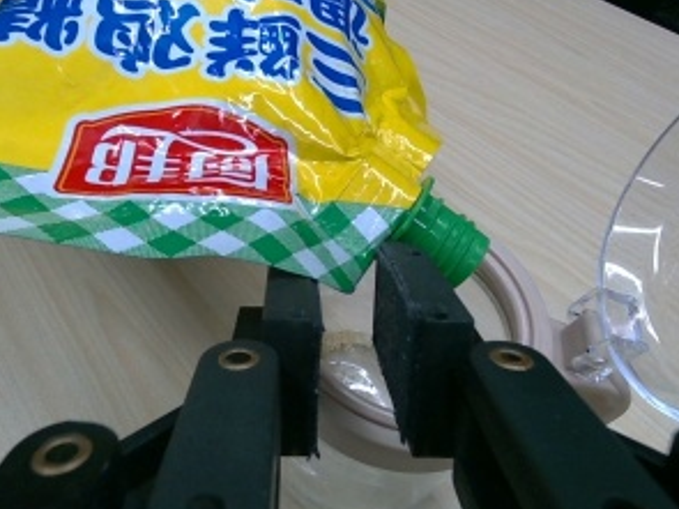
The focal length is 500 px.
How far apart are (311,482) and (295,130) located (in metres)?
0.15

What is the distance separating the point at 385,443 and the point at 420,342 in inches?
1.72

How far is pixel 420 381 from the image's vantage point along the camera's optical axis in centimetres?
7.8

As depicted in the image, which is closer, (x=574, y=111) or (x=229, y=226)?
(x=229, y=226)

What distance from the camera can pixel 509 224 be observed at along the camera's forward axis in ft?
0.98

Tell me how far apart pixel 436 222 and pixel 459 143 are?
0.25 m

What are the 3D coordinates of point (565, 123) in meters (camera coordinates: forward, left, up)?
(0.370, -0.161, 0.094)

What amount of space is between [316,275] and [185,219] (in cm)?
2.6

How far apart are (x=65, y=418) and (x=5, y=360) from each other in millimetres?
40

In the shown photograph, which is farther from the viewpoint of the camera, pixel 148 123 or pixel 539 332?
pixel 539 332

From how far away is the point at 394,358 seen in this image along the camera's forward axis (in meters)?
0.09

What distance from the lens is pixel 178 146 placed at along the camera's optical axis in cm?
8.8

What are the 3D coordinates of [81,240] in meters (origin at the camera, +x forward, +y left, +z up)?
(0.081, 0.044, 0.002)

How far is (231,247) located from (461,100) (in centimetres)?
32.2

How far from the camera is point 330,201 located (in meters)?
0.10

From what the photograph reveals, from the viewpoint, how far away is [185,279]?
244 millimetres

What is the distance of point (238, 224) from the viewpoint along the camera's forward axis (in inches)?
3.43

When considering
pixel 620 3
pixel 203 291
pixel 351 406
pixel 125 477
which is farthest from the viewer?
pixel 620 3

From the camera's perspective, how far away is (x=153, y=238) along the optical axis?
0.08 meters

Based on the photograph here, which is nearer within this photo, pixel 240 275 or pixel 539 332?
pixel 539 332

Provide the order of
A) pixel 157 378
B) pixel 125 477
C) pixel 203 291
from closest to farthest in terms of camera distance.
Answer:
1. pixel 125 477
2. pixel 157 378
3. pixel 203 291

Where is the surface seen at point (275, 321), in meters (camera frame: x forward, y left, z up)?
(0.077, 0.010, -0.010)

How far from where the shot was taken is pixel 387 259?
96 mm
